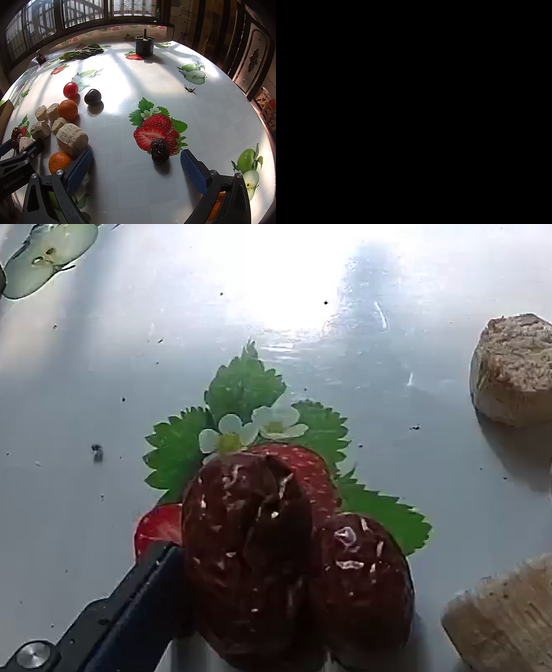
* **range to the fruit-print tablecloth at x=326, y=238:** 17 cm
* **camera range to the pale sugarcane chunk at x=535, y=623:** 7 cm
* **direct distance the pale sugarcane chunk at x=535, y=623–the fruit-print tablecloth at x=326, y=238:** 15 cm
* **the surface at x=204, y=516 distance to camera:** 10 cm
* **the surface at x=534, y=349-the surface at x=181, y=381 closer to camera:** the surface at x=534, y=349
* **the surface at x=174, y=348 compared to the surface at x=9, y=538, nearer:** the surface at x=9, y=538
* **camera-to-surface at x=200, y=313 distance:** 16 cm
